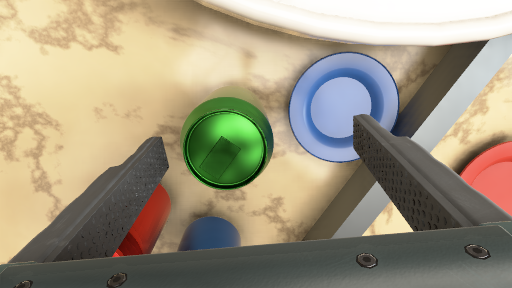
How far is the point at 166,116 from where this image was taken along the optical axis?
0.923ft

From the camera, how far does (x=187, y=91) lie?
0.276 meters

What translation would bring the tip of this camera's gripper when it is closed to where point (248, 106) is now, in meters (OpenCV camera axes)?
(-0.006, -0.021, -0.025)

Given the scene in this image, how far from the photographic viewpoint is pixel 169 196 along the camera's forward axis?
11.93 inches

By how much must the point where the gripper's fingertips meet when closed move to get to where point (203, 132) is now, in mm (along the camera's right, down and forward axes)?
(-32, -5, -31)

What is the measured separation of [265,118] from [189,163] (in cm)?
5.4

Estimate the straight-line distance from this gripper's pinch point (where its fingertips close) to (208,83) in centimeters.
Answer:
9.6

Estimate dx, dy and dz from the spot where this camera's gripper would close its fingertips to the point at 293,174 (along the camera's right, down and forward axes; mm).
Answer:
(36, 32, 93)

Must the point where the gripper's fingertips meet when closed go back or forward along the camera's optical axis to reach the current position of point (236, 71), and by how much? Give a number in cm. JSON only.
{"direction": "forward", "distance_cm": 6.4}

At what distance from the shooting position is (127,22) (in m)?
0.259

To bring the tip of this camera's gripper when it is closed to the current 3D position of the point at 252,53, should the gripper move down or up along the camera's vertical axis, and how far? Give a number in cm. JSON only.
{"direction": "up", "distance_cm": 7.9}

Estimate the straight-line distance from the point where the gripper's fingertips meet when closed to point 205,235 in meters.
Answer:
0.109

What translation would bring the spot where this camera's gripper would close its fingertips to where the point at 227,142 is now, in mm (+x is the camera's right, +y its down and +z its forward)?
(-18, 0, -30)

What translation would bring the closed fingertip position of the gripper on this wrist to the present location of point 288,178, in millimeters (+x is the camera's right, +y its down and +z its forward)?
(31, 36, 94)

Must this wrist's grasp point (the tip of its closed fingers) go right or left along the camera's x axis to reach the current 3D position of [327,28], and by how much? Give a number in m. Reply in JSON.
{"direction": "right", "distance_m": 0.046}

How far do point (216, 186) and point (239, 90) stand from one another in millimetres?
83

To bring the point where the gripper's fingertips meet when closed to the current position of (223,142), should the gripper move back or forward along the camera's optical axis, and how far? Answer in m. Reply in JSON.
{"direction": "back", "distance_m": 0.030}

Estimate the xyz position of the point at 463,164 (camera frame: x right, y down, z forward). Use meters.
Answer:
(0.208, 0.021, 0.304)

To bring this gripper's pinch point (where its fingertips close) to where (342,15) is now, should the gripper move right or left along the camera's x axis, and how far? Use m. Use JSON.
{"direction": "right", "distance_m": 0.058}

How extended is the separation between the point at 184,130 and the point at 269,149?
0.174 ft
